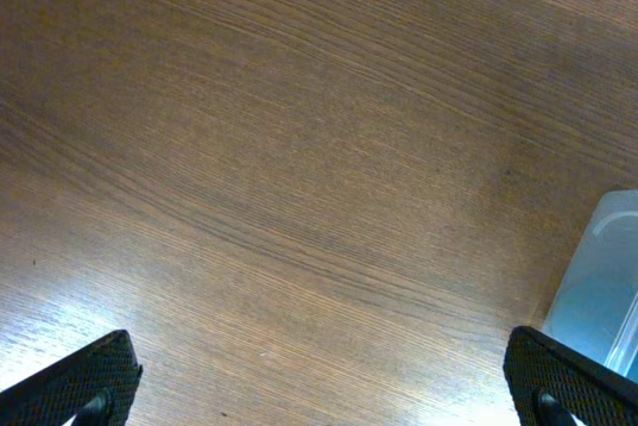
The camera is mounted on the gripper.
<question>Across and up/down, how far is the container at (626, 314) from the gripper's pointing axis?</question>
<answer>Move 165 millimetres to the right and 69 millimetres down.</answer>
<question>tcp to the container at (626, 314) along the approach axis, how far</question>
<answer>About 92 millimetres along the axis.</answer>
